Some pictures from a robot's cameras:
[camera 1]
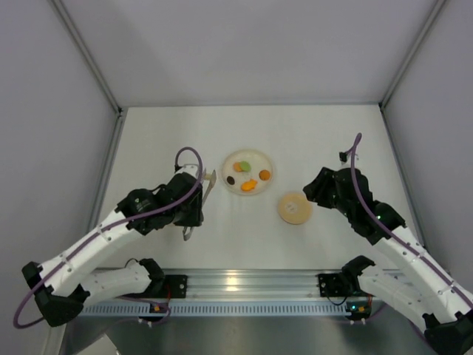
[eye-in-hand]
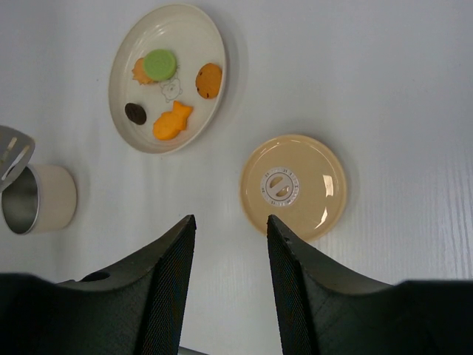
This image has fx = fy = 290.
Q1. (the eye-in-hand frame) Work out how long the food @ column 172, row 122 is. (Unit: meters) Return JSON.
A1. {"estimate_m": 0.060}

